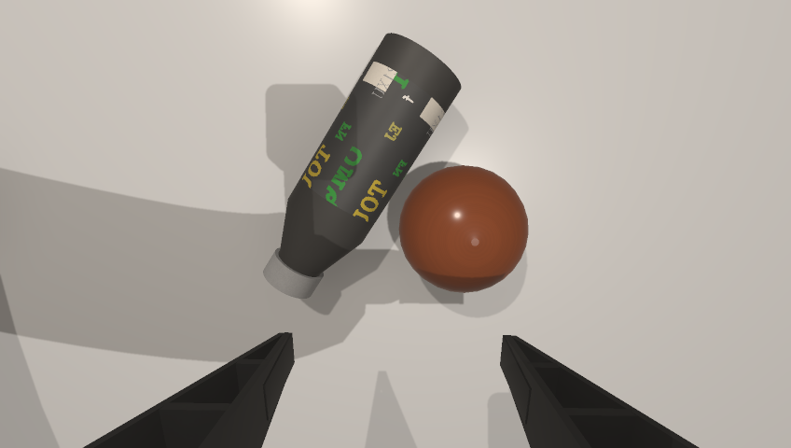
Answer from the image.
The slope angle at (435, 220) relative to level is 36°.
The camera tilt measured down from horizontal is 81°.
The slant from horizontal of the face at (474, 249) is 8°.
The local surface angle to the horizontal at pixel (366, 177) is 18°.
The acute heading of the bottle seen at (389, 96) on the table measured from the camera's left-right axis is 57°.
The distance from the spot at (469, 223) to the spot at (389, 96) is 6.8cm.
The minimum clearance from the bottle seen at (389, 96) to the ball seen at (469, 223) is 0.7cm.
